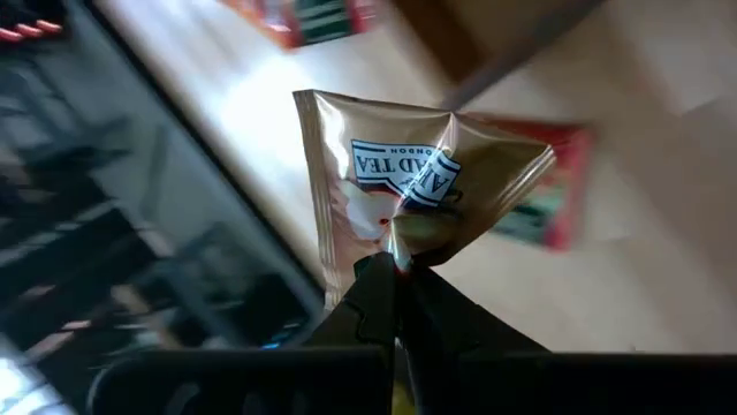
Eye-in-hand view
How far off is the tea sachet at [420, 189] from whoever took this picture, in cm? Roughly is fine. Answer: 9cm
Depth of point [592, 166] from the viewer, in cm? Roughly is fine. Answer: 18cm
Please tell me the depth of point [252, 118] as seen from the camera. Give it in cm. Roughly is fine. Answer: 35cm
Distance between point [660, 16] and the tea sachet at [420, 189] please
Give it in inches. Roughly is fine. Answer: 5in
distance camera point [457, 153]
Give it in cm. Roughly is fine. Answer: 9cm
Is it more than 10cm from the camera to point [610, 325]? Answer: yes
